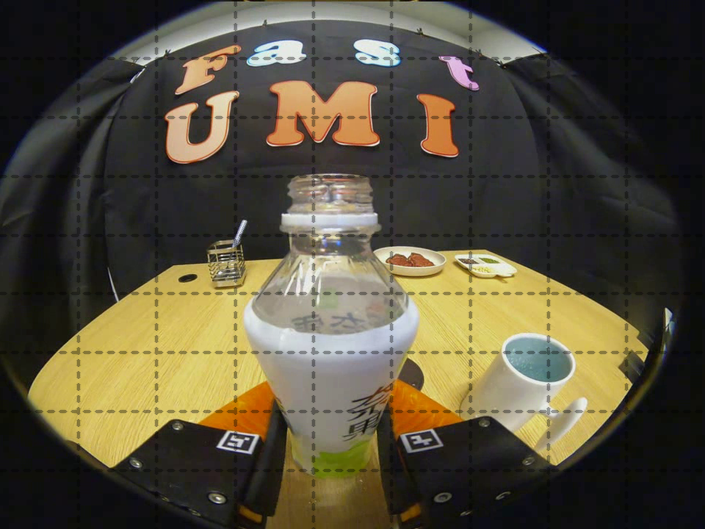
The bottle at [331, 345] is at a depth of 64 millimetres.
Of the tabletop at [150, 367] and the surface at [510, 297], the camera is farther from the surface at [510, 297].
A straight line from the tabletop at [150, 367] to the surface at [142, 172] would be 775 millimetres long.
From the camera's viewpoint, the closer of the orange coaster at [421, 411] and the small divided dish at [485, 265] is the orange coaster.
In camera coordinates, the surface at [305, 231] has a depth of 76 millimetres.
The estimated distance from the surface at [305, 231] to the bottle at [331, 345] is 42 millimetres.
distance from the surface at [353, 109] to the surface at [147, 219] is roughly 806 millimetres
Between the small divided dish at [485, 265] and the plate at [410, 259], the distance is 211 millimetres.
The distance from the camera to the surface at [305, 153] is 630 millimetres.
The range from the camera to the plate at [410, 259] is 591 millimetres.
